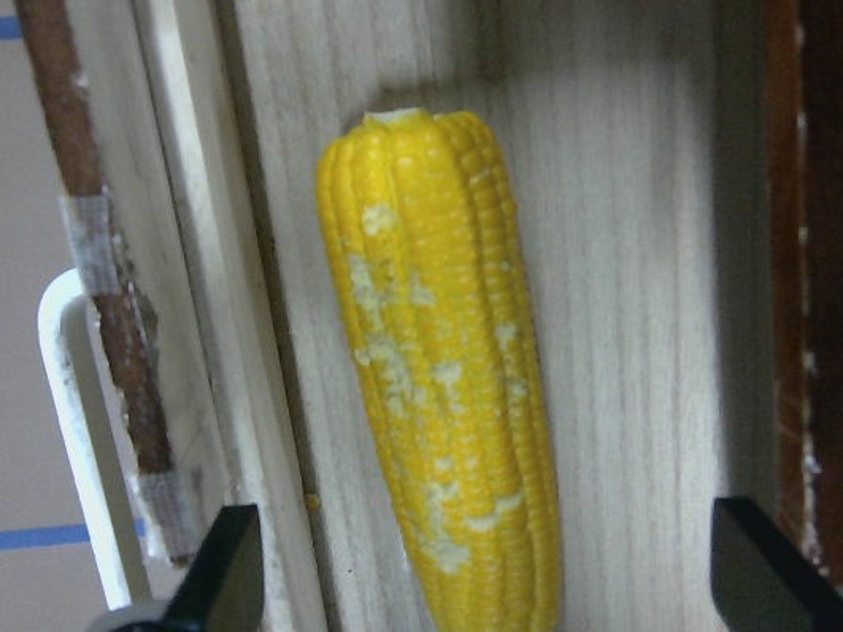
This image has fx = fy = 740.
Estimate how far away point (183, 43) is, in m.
0.172
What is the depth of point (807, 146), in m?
0.131
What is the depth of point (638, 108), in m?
0.214
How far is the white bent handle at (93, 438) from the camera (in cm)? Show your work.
Real span ≈ 1.2 cm
Endpoints: (66, 445), (111, 435)
Span in the image = √((111 - 66)² + (445 - 435)²) = 46 px
Distance = focal length · real span / span in the image = 740 · 1.2 / 46 = 19.3 cm
